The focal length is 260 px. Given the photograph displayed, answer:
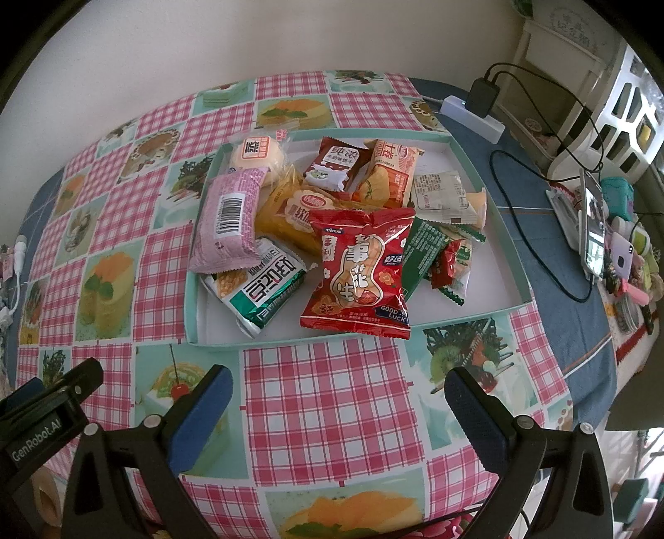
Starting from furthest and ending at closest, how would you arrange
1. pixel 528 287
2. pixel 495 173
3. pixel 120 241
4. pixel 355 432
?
1. pixel 495 173
2. pixel 120 241
3. pixel 528 287
4. pixel 355 432

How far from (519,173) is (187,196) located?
47.1cm

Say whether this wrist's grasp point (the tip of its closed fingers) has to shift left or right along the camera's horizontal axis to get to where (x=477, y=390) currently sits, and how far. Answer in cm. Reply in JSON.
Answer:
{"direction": "right", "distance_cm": 5.0}

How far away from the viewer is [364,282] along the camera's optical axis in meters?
0.151

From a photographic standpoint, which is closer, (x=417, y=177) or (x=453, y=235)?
(x=453, y=235)

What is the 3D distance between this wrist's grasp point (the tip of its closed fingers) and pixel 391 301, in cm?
5.5

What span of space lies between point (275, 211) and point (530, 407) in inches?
11.10

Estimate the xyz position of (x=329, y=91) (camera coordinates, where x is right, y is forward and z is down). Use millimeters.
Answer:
(-11, 332, -337)

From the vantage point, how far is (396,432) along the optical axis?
160 mm

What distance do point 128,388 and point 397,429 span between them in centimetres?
23.9

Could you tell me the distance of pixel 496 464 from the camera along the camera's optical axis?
56 mm

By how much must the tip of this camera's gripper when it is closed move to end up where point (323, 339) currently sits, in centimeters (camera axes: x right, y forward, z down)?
(-1.0, 5.1, -0.3)

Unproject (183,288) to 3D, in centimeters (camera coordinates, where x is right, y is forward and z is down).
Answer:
(-14.3, 20.8, -0.3)

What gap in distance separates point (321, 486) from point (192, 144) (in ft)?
1.422

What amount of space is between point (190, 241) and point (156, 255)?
47 mm

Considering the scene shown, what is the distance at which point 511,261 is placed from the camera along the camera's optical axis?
0.677 ft

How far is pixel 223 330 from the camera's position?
0.630 ft

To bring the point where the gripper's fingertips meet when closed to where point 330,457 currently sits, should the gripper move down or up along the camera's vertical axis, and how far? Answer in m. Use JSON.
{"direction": "down", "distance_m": 0.079}

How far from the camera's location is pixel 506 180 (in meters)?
0.281

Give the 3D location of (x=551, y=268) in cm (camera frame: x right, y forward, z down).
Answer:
(26.6, 23.1, -3.0)

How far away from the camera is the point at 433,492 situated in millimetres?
136

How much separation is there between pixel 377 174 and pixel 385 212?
7.8 cm

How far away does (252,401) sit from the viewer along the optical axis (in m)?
0.172

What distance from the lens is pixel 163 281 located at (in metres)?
0.210

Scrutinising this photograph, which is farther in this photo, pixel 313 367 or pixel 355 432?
pixel 313 367

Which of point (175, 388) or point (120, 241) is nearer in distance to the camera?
point (175, 388)

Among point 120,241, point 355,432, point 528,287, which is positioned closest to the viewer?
point 355,432
